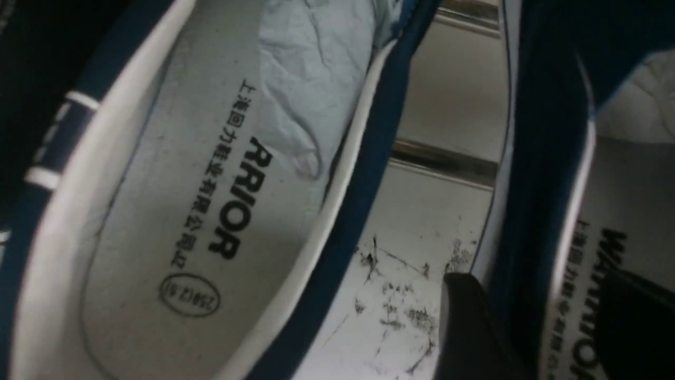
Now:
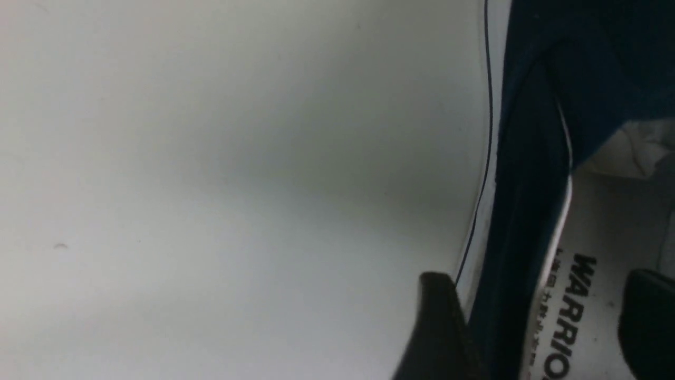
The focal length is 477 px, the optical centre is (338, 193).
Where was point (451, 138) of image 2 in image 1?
out of view
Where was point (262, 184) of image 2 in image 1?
out of view
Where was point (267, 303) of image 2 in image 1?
out of view
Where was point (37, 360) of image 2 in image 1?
out of view
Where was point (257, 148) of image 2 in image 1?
out of view
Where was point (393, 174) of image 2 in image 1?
out of view
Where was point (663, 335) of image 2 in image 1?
on the gripper
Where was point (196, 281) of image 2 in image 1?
out of view
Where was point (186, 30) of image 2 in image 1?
out of view
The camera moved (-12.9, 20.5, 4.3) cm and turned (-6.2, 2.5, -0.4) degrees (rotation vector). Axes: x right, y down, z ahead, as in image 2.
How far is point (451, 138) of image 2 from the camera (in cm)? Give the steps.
Match in image 1: out of view, so can't triangulate
Estimated depth ≈ 18.3 cm
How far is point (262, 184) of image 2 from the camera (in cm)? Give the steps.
Match in image 1: out of view, so can't triangulate
Estimated depth ≈ 17.6 cm
